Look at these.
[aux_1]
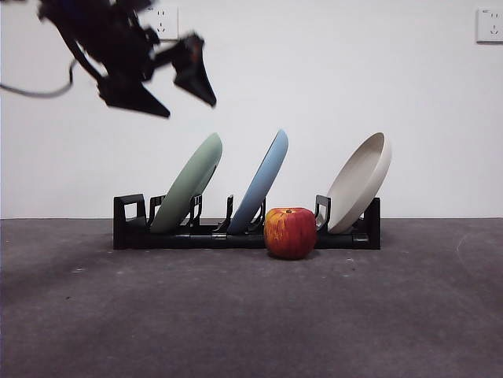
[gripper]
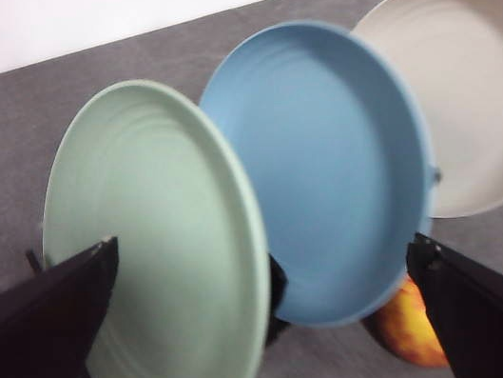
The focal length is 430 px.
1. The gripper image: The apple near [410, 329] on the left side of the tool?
no
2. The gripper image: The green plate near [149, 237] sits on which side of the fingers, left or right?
left
